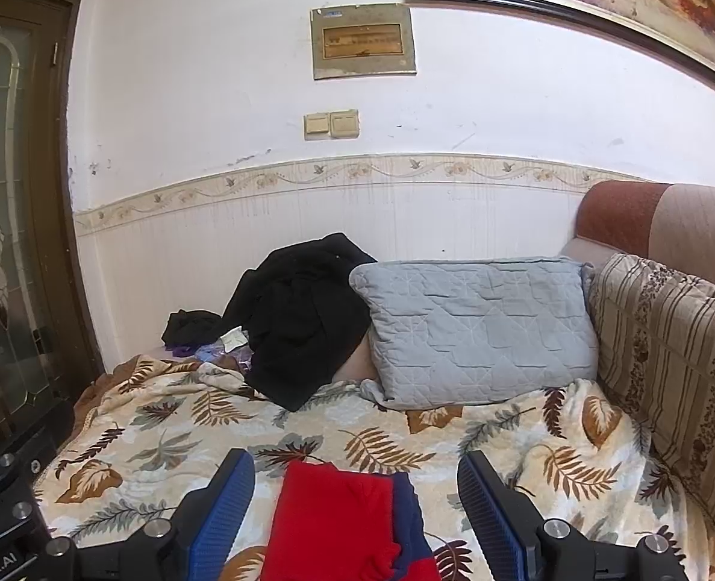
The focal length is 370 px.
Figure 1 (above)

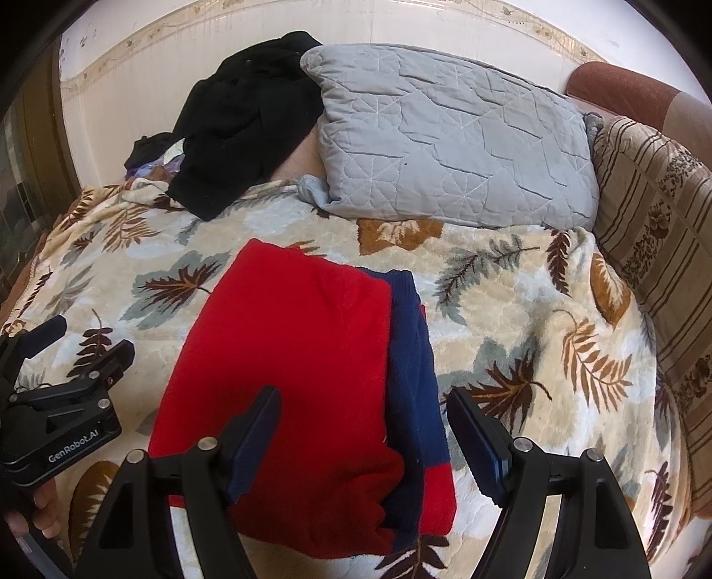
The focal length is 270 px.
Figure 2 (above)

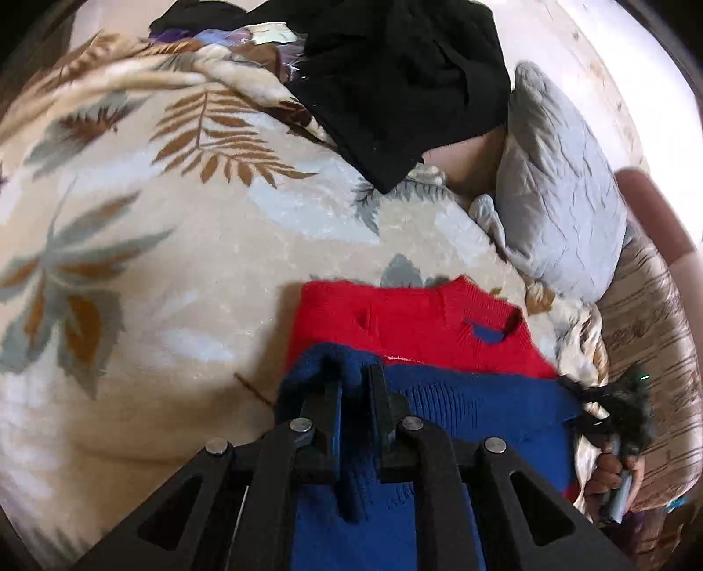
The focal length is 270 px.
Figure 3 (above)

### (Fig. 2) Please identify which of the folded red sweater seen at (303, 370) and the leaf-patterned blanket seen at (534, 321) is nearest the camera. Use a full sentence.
Looking at the folded red sweater seen at (303, 370) and the leaf-patterned blanket seen at (534, 321), what sits nearer the lens is the folded red sweater.

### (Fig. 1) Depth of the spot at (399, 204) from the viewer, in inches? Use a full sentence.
Along the camera's viewing axis, the spot at (399, 204) is 45.6 inches out.

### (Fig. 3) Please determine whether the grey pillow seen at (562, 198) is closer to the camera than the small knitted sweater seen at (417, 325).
No.

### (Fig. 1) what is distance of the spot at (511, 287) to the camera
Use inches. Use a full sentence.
Relative to the camera, the spot at (511, 287) sits at a depth of 33.8 inches.

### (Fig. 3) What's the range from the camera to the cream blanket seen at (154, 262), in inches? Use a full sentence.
The estimated depth of the cream blanket seen at (154, 262) from the camera is 4.9 inches.

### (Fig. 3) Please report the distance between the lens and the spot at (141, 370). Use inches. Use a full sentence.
The estimated depth of the spot at (141, 370) from the camera is 3.8 inches.

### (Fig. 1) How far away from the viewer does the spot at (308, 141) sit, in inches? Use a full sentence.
The depth of the spot at (308, 141) is 44.6 inches.

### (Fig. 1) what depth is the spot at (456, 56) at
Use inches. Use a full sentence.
Measured from the camera, the spot at (456, 56) is 40.4 inches away.

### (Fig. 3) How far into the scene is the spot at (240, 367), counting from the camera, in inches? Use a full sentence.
From the lens, the spot at (240, 367) is about 5.1 inches away.

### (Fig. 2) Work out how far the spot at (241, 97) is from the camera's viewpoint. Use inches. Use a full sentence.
The spot at (241, 97) has a depth from the camera of 15.3 inches.

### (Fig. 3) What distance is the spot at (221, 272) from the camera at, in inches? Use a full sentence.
The estimated depth of the spot at (221, 272) from the camera is 5.7 inches.

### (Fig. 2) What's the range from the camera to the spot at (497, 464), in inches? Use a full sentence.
From the lens, the spot at (497, 464) is about 2.6 inches away.

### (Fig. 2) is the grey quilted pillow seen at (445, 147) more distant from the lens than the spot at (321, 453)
Yes.

